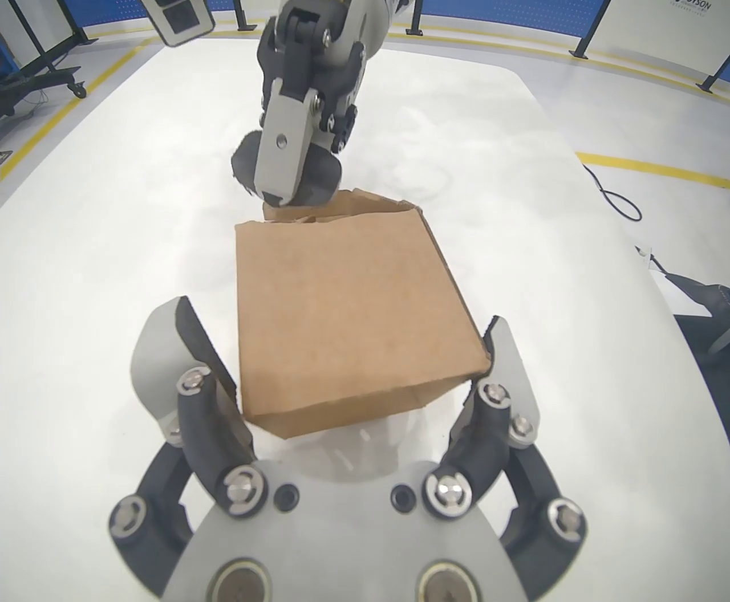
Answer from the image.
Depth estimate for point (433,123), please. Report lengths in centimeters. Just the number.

32.2

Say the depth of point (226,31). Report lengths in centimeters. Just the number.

213.8

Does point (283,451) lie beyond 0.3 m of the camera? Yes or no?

No.

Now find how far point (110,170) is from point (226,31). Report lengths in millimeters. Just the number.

3008

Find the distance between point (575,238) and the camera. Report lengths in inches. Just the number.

9.5

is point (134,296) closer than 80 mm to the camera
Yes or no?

No.

